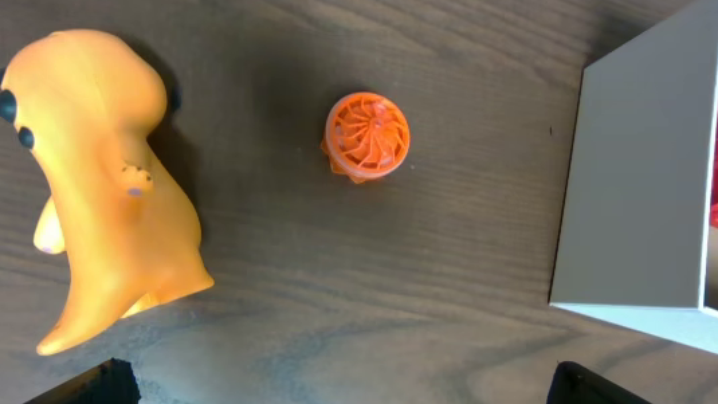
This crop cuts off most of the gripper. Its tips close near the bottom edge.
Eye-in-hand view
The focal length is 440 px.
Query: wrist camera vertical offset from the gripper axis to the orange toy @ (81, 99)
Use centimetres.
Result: up 4.0 centimetres
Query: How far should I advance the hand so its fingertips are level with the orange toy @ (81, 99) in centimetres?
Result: 12.3 centimetres
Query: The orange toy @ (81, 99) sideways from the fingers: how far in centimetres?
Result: left 11.1 centimetres
